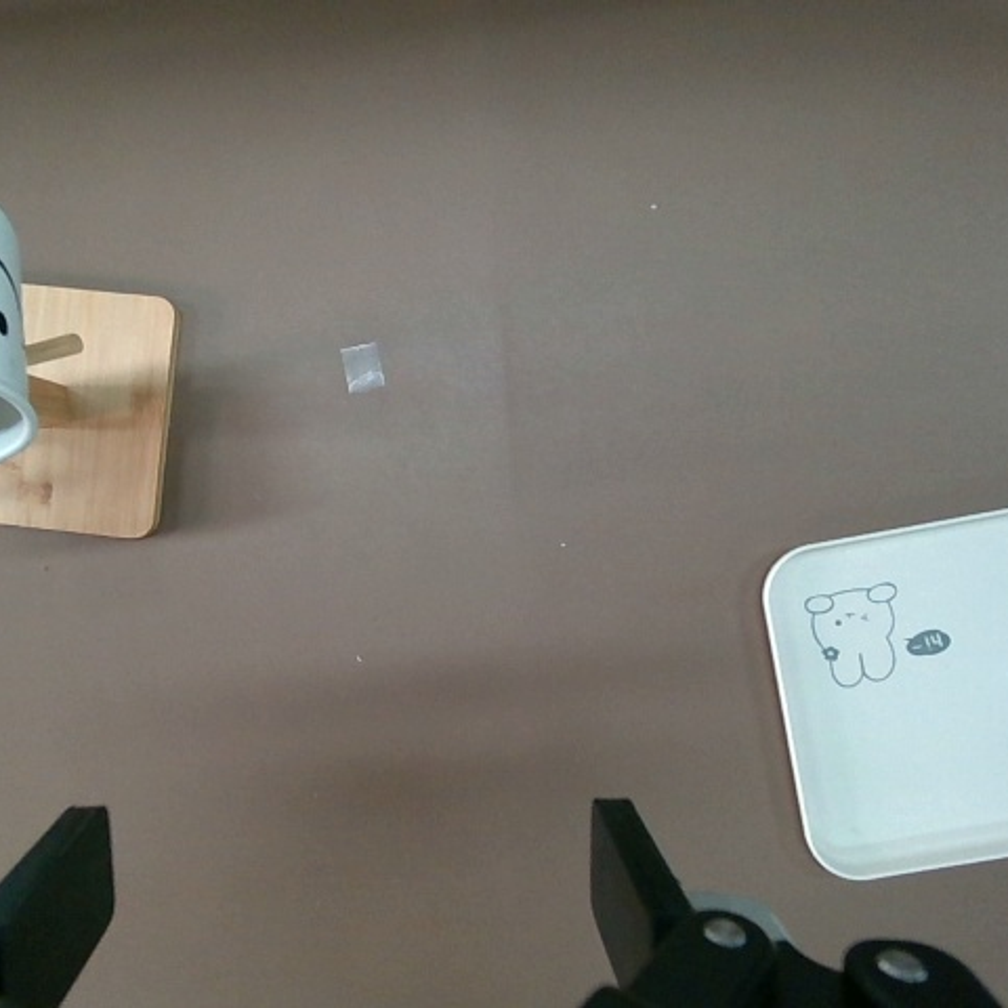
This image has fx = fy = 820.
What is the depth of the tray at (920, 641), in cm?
52.6
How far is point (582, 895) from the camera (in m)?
0.532
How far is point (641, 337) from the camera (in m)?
0.529
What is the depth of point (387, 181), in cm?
53.6
